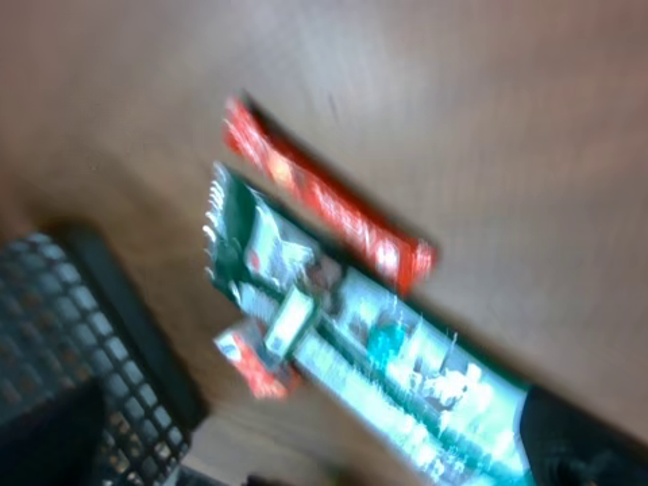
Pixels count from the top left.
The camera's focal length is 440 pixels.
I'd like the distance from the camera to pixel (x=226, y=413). Pixel (x=226, y=413) sits about 55 centimeters away.
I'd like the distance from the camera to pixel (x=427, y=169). Pixel (x=427, y=169) sits about 23 centimeters away.
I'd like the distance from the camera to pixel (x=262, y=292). Pixel (x=262, y=292) sits about 35 centimeters away.
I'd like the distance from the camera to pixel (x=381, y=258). Pixel (x=381, y=258) sits about 26 centimeters away.
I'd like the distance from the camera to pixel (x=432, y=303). Pixel (x=432, y=303) sits about 27 centimeters away.
